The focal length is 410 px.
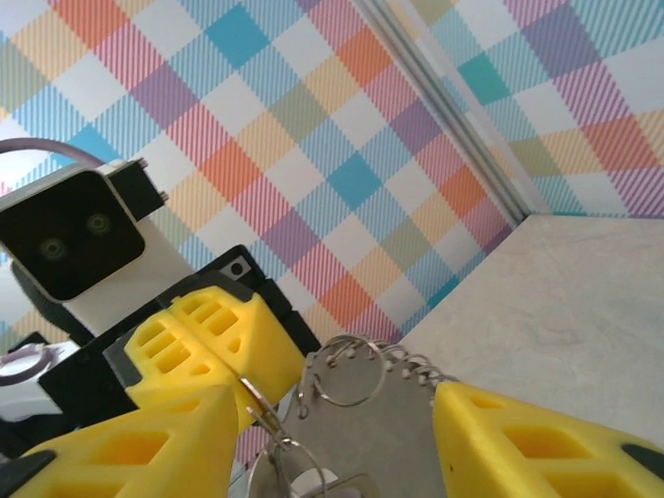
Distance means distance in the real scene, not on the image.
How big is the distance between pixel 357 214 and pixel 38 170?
0.584 meters

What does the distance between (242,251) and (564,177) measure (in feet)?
2.354

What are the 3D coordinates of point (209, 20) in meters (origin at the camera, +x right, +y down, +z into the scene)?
(-0.216, -0.420, 0.738)

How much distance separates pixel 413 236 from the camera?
87.4 centimetres

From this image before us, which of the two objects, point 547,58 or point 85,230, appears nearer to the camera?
point 85,230

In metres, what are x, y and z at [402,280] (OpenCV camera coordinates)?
(0.161, 0.065, 0.879)

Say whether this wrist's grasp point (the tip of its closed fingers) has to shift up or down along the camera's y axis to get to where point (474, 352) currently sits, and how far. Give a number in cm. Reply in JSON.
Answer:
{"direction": "down", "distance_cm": 12.7}

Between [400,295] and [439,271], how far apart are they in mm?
102

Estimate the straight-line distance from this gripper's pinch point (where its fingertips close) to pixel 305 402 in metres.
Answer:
0.042

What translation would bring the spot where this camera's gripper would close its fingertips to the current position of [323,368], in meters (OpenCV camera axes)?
(-0.003, 0.005, 0.045)

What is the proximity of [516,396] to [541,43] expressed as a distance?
0.492 metres

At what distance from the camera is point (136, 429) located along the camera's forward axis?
0.235ft

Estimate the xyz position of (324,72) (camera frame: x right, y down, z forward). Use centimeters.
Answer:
(-0.6, -34.9, 79.4)

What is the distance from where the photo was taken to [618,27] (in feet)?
1.571

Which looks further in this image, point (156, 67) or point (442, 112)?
point (442, 112)

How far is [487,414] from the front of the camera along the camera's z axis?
0.073m

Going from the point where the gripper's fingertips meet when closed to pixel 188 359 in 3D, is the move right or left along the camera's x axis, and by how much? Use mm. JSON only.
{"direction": "left", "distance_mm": 44}

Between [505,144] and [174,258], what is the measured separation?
77.4cm

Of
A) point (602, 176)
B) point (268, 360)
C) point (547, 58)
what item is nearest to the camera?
point (268, 360)

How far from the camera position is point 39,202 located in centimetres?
14.6

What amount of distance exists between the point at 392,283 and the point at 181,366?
77.5cm

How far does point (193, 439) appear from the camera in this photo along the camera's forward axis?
6.9cm

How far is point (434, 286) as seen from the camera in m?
0.900

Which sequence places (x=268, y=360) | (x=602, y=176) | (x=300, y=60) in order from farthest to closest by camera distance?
(x=300, y=60) > (x=602, y=176) > (x=268, y=360)

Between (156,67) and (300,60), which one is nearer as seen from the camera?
(156,67)

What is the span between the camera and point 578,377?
1.603 feet

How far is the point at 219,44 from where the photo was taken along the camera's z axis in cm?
74.7
